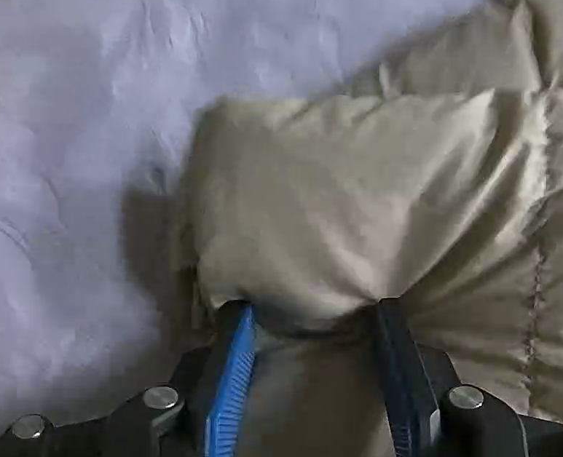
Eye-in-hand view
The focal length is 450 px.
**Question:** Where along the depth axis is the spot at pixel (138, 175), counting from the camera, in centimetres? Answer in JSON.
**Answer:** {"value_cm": 15.2}

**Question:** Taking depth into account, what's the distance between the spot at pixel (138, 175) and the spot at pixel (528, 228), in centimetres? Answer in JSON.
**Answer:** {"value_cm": 12.5}

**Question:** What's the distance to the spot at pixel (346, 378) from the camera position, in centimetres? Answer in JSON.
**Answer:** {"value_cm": 10.6}

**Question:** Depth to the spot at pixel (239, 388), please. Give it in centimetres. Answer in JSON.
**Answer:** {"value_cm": 9.3}

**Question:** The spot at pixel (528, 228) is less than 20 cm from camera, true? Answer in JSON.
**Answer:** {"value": true}

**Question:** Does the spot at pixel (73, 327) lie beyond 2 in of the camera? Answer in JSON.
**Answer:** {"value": true}

